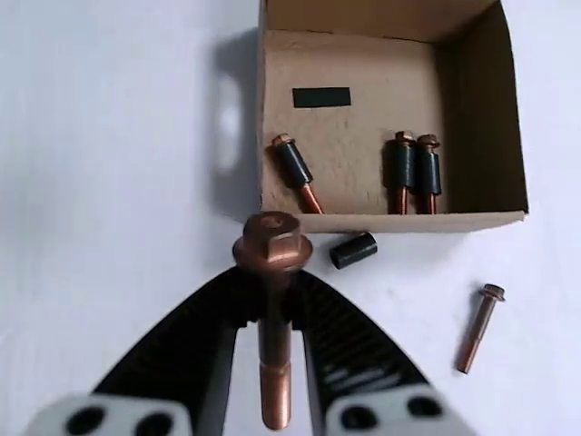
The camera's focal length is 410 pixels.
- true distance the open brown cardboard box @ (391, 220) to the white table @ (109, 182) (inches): 8
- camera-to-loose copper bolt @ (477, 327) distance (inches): 13
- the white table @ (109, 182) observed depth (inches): 12
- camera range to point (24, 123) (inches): 12
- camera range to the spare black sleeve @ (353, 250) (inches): 12
